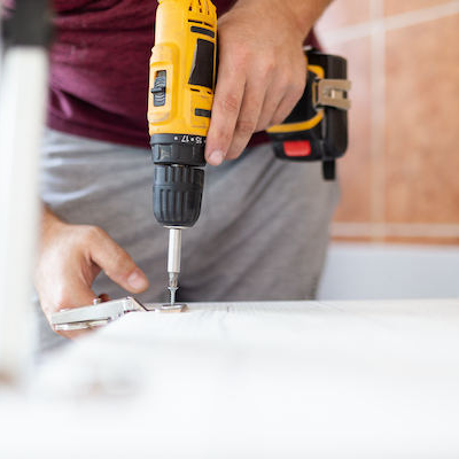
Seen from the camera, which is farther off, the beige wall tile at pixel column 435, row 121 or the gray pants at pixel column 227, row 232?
beige wall tile
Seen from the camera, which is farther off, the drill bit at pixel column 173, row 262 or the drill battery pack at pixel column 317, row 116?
drill battery pack
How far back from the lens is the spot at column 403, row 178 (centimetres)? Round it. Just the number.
146
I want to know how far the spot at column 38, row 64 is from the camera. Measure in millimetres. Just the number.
226
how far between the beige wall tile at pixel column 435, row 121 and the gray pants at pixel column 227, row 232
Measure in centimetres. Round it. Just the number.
81
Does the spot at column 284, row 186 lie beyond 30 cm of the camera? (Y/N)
Y.
